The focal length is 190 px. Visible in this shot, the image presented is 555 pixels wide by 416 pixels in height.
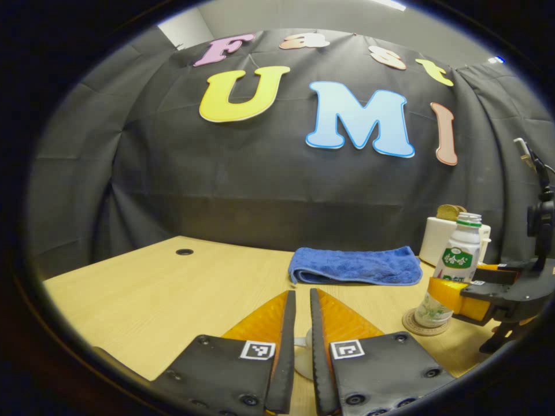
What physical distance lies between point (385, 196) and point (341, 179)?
0.160m

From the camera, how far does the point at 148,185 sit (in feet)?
2.021

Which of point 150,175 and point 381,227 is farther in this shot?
point 150,175

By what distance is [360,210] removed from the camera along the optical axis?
537mm

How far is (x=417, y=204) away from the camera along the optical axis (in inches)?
19.65

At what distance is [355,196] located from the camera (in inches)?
21.14

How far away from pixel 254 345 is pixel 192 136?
71.9cm

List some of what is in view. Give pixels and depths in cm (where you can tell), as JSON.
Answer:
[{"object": "coaster", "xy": [420, 330]}, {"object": "folded blue towel", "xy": [356, 266], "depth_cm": 39.4}, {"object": "wooden table", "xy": [159, 289], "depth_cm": 27.9}]

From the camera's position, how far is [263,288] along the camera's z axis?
354 millimetres

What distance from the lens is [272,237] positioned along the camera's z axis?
600mm

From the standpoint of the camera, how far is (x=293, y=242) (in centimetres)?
58.8

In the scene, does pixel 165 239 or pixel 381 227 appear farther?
pixel 165 239

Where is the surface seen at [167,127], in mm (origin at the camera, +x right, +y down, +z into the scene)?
(-457, -365, 584)

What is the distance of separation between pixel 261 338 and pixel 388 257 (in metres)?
0.488

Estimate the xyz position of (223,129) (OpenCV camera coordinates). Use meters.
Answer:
(-0.202, -0.320, 0.586)

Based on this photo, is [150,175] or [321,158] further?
[150,175]

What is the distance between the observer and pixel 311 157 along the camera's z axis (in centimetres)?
55.9

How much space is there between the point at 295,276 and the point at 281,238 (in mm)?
222
